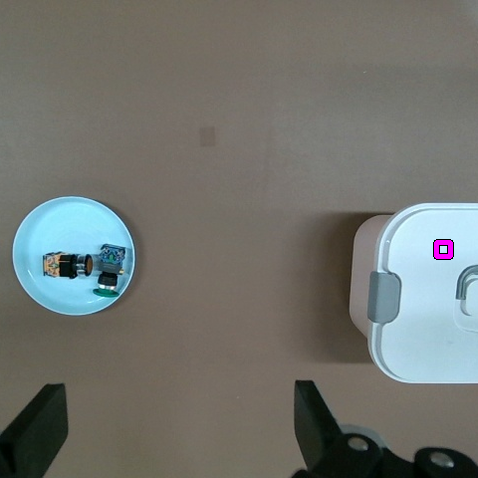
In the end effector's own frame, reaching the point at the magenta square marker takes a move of 30.3 cm to the right, 2.7 cm up and 31.6 cm forward.
